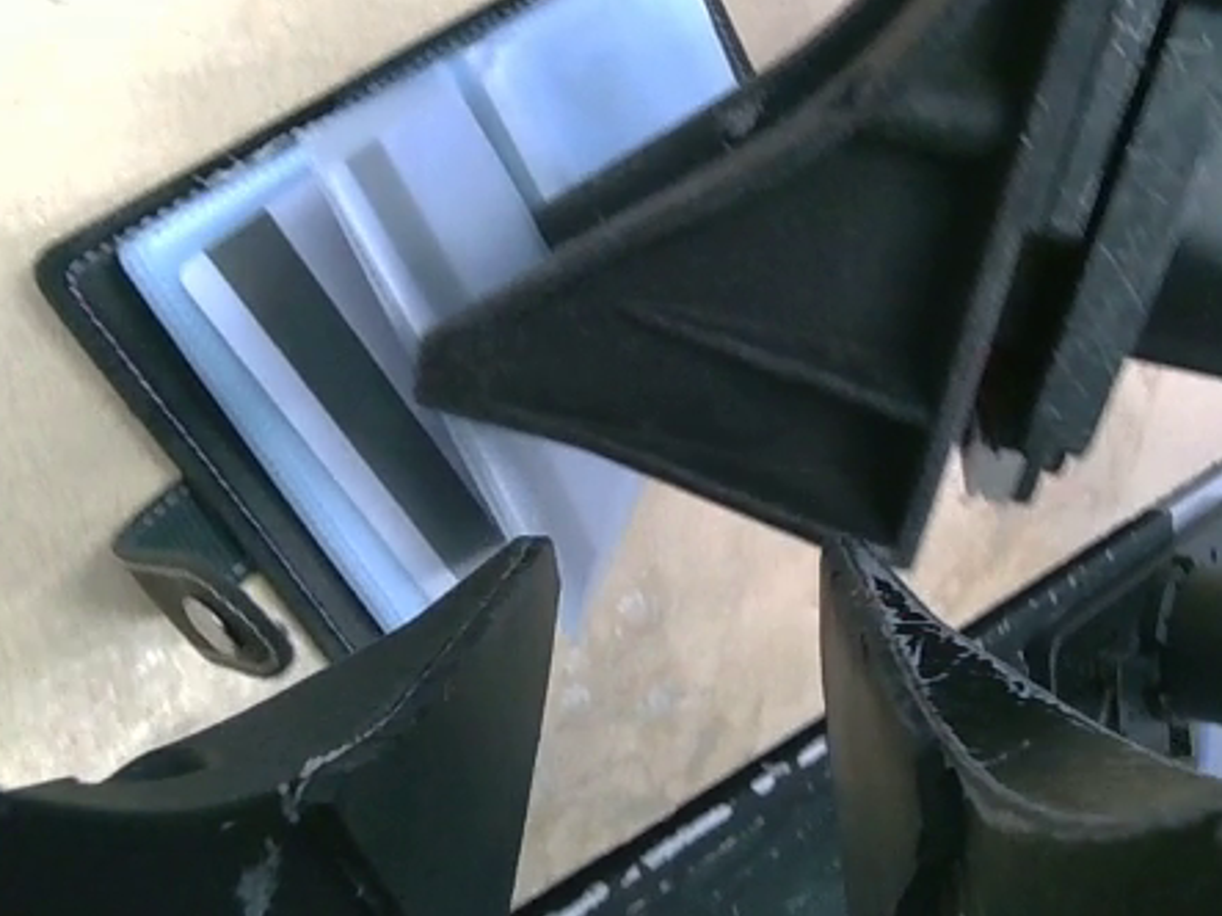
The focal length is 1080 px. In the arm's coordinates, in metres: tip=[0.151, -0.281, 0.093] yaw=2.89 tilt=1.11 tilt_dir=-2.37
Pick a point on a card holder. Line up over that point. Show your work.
Card holder: at (569, 23)
Going straight down, the gripper lands at: (410, 522)
Gap right in the picture ≈ 0.032 m
Gap up in the picture ≈ 0.101 m
Picture right, in the arm's axes = (cos(yaw), sin(yaw)) = (cos(2.89), sin(2.89)) = (-0.969, 0.249)
Picture up, in the arm's axes = (-sin(yaw), cos(yaw)) = (-0.249, -0.969)
Move = gap right * picture right + gap up * picture up = 0.032 * (-0.969, 0.249) + 0.101 * (-0.249, -0.969) = (-0.056, -0.090) m
New position = tip + move = (0.151, -0.281) + (-0.056, -0.090) = (0.095, -0.371) m
Distance to move = sqrt((-0.056)^2 + (-0.090)^2) = 0.106 m
Lined up already (within 0.02 m)? 0.106 >= 0.02, so no
